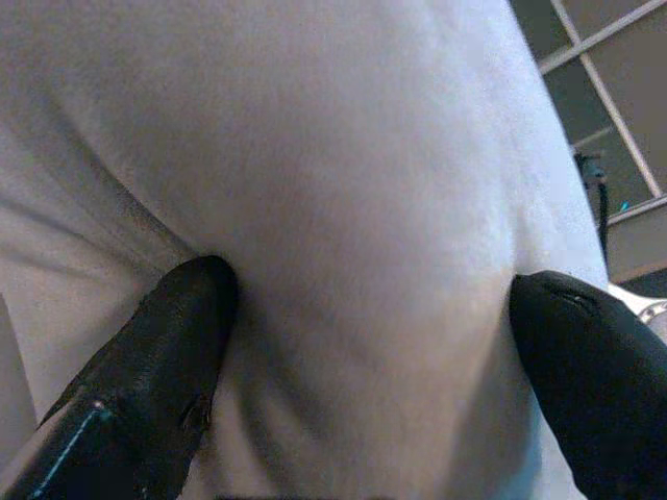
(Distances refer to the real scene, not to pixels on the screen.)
The point at 483,416 and the point at 82,190 are 97 mm apart.
The depth at the point at 82,190 is 92 mm.
The segment joining the point at 502,224 and the point at 519,121 has a length of 27 mm.
